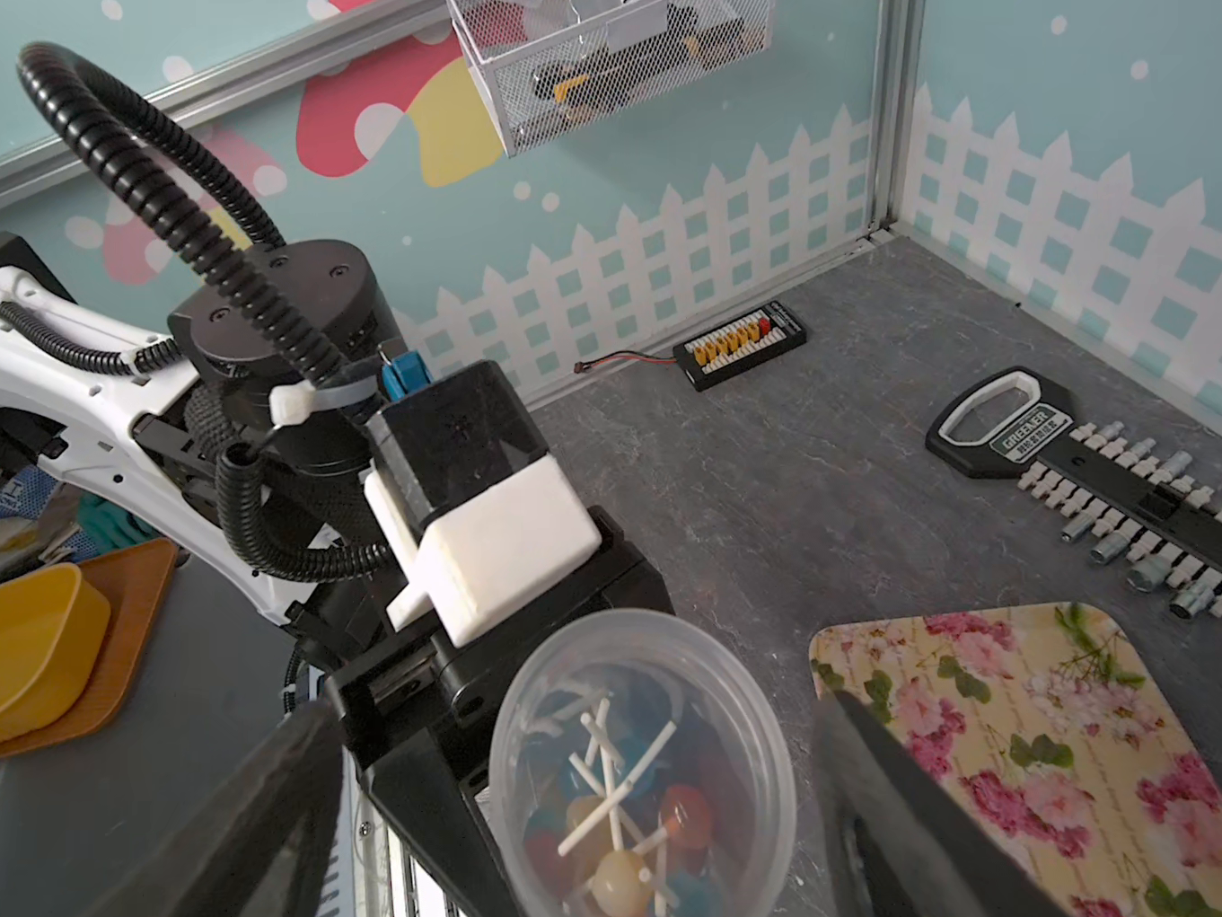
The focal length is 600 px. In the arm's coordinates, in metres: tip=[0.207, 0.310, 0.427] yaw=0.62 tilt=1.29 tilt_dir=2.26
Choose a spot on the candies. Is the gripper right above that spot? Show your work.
Candies: at (623, 827)
Going straight down, the gripper lands at: (606, 803)
Offset right in the image ≈ 0.003 m
Offset up in the image ≈ -0.003 m
Image right, in the arm's axes = (cos(yaw), sin(yaw)) = (cos(0.62), sin(0.62)) = (0.814, 0.581)
Image up, in the arm's axes = (-sin(yaw), cos(yaw)) = (-0.581, 0.814)
Move = offset right × image right + offset up × image up = 0.003 × (0.814, 0.581) + (-0.003) × (-0.581, 0.814) = (0.004, -0.001) m
Goal = tip + move = (0.207, 0.310) + (0.004, -0.001) = (0.211, 0.309) m
Length of the move = √(0.004² + (-0.001)²) = 0.004 m
Lined up (within 0.02 m)? 0.004 < 0.02, so yes
